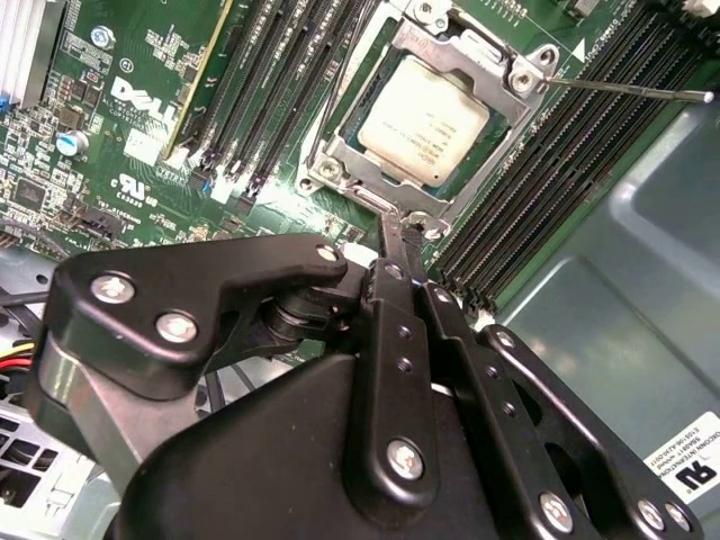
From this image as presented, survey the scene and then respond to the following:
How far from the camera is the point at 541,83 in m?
0.175

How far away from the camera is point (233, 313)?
95mm

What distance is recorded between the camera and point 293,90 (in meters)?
0.175

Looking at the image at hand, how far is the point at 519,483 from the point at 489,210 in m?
0.150

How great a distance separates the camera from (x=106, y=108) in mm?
178

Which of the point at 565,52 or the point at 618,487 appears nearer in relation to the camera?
the point at 618,487

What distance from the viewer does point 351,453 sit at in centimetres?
6.5

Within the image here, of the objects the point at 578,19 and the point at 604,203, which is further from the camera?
the point at 604,203

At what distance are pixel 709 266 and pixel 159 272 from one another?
0.169 meters

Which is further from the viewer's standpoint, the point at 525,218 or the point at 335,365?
the point at 525,218

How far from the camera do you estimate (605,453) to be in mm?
92

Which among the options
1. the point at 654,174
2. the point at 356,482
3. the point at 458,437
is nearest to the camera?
the point at 356,482

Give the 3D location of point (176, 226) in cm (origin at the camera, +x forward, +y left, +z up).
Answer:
(20.4, 8.4, 1.9)

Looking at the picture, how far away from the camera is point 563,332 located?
19.1 cm

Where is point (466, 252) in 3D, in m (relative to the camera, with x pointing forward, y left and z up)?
(0.211, -0.051, 0.007)

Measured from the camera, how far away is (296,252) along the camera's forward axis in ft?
0.352

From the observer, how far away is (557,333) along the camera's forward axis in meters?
0.193

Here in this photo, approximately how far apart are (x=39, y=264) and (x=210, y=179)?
0.387 feet

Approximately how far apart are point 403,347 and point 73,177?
176 mm

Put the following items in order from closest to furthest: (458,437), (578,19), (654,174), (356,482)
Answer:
(356,482), (458,437), (578,19), (654,174)

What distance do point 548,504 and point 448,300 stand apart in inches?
2.59

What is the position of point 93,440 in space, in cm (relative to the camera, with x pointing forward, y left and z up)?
(6.7, 4.0, -2.6)

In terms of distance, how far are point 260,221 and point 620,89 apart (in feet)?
0.481
